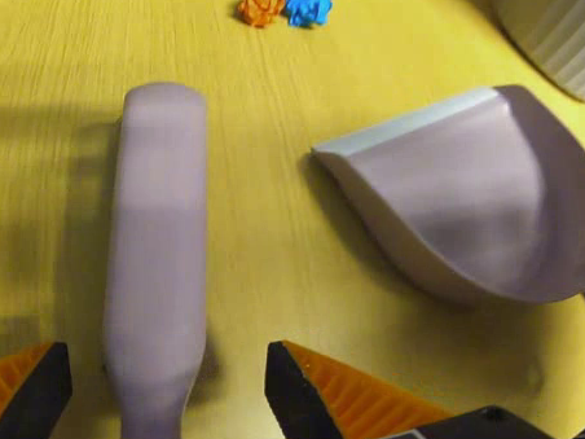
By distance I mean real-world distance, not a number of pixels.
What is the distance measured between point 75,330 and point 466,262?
22.3cm

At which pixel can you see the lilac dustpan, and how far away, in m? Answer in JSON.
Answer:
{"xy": [482, 191], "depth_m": 0.269}

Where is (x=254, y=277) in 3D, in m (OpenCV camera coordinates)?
(-0.018, 0.033, 0.205)

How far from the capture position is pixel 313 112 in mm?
255

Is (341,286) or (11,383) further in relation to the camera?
(341,286)

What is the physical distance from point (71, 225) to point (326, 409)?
0.495 ft

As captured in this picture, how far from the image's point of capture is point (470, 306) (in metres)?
0.231

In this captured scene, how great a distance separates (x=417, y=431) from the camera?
8.7cm

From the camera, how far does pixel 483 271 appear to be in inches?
9.71

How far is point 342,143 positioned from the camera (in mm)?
242

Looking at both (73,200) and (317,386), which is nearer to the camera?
(317,386)

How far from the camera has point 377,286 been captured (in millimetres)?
225

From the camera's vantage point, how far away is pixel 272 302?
20.4 cm

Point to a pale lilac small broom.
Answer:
[154, 262]

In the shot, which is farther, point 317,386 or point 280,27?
point 280,27

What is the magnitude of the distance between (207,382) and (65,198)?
12.5cm

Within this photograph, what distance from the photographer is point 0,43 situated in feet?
0.658

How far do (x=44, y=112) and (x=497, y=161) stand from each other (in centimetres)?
31.1

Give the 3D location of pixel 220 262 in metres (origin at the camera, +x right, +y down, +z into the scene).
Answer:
(-0.035, 0.024, 0.202)
